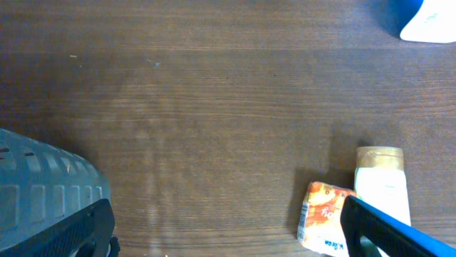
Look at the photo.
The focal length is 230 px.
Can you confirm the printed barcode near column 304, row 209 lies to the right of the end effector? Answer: yes
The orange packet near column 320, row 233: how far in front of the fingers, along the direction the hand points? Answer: 11.3 cm in the pointing direction.
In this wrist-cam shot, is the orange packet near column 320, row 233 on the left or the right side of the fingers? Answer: Easy: right.
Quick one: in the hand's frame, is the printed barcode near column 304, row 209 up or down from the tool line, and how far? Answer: You'd move 13.8 cm down.
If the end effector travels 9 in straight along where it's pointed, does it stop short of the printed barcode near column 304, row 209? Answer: no
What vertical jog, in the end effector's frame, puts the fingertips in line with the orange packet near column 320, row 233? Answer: The gripper should go 14.9 cm down.
